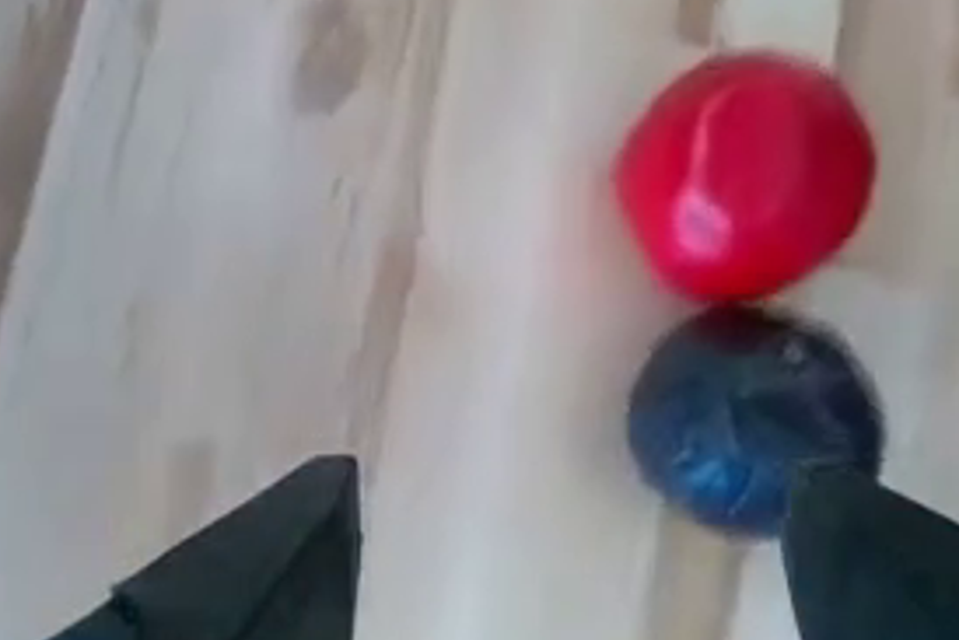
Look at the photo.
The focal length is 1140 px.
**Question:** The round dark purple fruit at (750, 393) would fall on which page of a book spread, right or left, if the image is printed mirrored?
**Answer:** left

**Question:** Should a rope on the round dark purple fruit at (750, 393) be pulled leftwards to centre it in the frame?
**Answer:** yes

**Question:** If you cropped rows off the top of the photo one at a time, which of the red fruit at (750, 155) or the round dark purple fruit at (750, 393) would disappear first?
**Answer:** the red fruit

